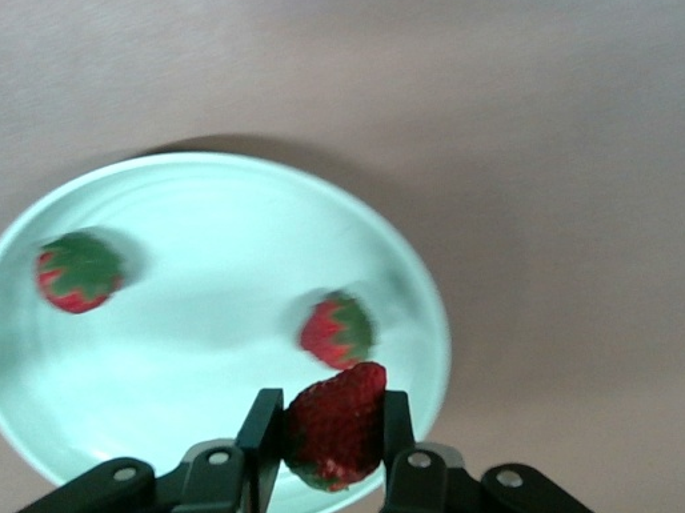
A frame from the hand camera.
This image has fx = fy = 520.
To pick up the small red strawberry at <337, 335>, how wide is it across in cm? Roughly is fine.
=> 3 cm
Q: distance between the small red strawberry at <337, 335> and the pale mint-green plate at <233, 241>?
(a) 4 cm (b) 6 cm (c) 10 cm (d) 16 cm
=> (b) 6 cm
